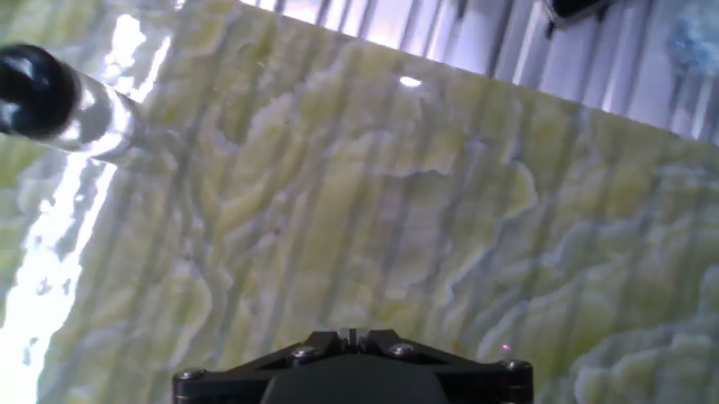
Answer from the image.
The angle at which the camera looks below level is 85 degrees.
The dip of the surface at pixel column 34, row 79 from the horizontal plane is 50 degrees.
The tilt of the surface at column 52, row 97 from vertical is 16 degrees.
